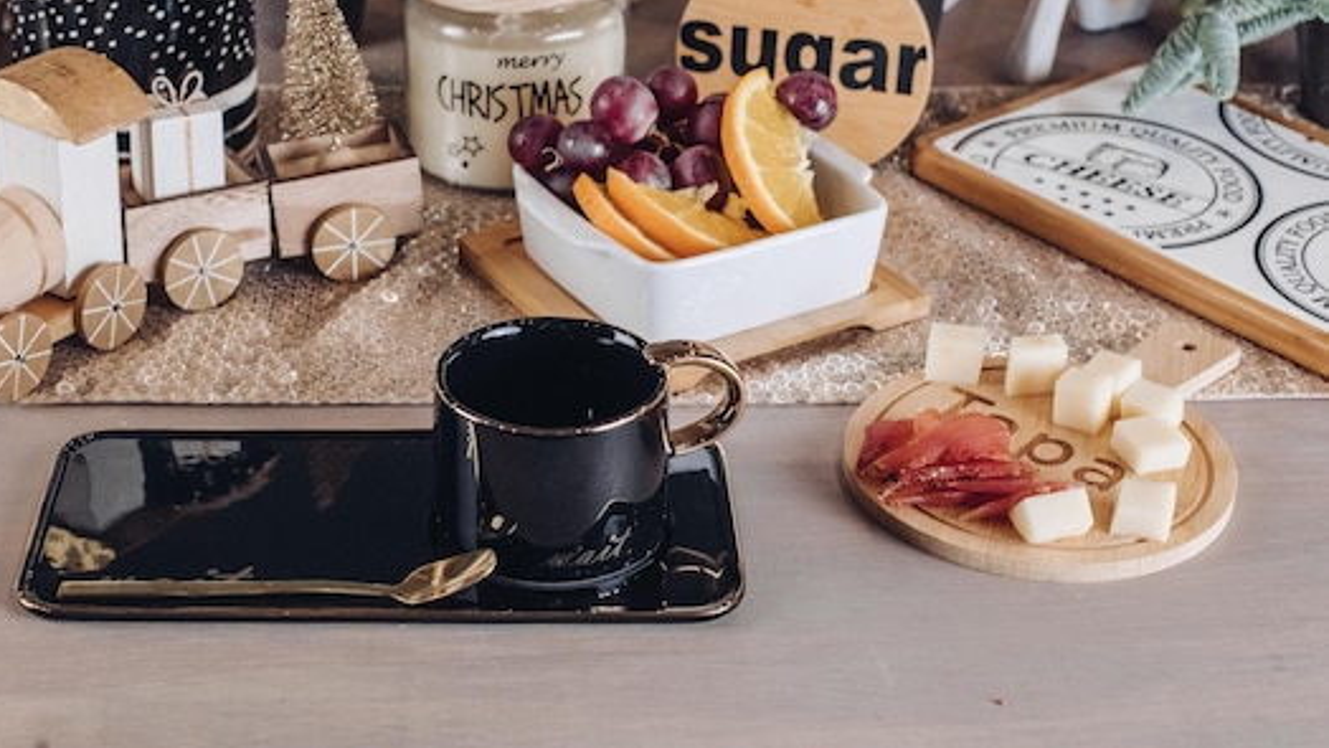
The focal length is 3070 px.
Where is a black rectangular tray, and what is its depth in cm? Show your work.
Pixel: (323, 528)
Endpoints: (39, 513), (739, 554)
Size in the image = sqrt((739 - 39)^2 + (554 - 513)^2) = 701 px
Actual size ≈ 26.4 cm
Distance = focal length * actual size / size in the image = 3070 * 26.4 / 701 = 115.6 cm
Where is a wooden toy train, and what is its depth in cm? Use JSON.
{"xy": [117, 221], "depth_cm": 126.6}
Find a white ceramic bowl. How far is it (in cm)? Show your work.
Pixel: (719, 272)
Endpoints: (546, 272), (881, 244)
Size in the image = sqrt((881 - 546)^2 + (272 - 244)^2) = 336 px
Actual size ≈ 13.8 cm
Distance = focal length * actual size / size in the image = 3070 * 13.8 / 336 = 126.1 cm
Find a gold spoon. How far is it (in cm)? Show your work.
Pixel: (290, 586)
Endpoints: (57, 592), (493, 566)
Size in the image = sqrt((493 - 57)^2 + (592 - 566)^2) = 437 px
Actual size ≈ 15.8 cm
Distance = focal length * actual size / size in the image = 3070 * 15.8 / 437 = 111.0 cm
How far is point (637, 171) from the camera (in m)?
1.28
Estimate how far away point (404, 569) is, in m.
1.12
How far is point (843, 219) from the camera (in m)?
1.26
